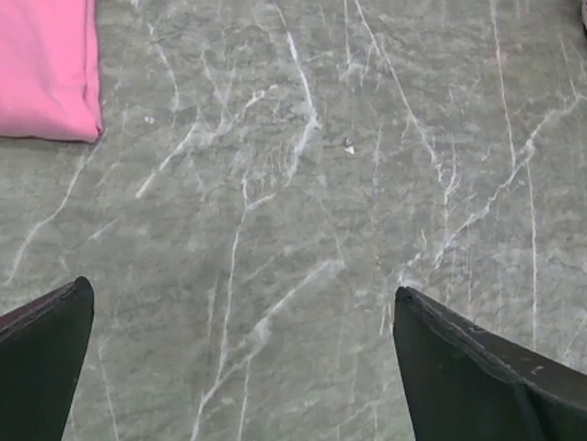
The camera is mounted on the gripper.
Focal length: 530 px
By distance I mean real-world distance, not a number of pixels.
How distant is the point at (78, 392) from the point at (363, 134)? Around 12.6 in
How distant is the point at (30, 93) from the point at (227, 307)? Around 7.6 in
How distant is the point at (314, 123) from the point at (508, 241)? Around 8.6 in
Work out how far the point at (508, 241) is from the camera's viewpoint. Around 20.1 in
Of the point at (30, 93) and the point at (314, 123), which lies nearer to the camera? The point at (30, 93)
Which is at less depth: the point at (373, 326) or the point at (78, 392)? The point at (78, 392)
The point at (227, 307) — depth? Around 14.5 in
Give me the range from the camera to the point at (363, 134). Around 19.1 in
